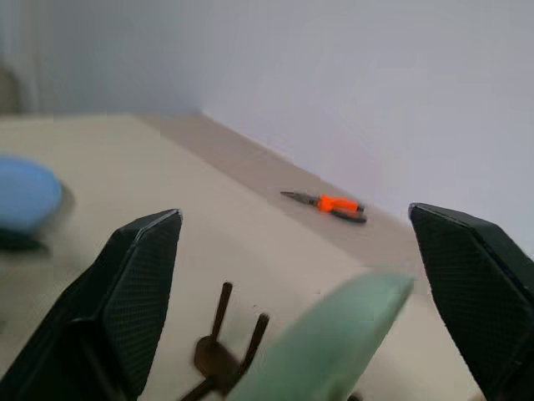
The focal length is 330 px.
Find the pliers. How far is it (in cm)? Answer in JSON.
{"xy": [345, 209], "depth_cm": 60.5}
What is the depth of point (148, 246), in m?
0.075
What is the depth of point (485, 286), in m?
0.067
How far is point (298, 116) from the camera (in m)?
0.702
